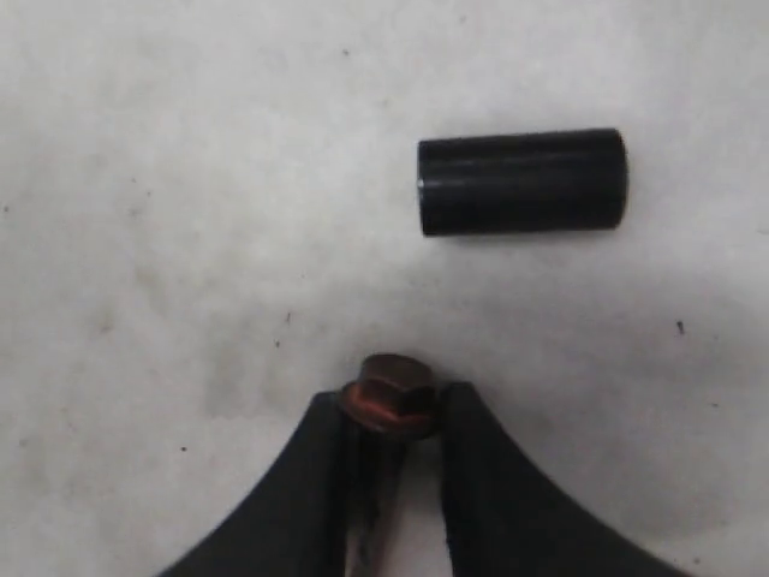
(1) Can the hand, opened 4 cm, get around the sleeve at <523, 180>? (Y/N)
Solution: Y
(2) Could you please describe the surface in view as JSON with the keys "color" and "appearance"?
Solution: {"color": "whitish grey", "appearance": "flat, with small dark specks and smudges"}
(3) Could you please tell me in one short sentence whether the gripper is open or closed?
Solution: The gripper is closed around a hex-headed bolt.
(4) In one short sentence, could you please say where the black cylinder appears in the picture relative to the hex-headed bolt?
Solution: The black cylinder is above and to the right of the bolt in the picture.
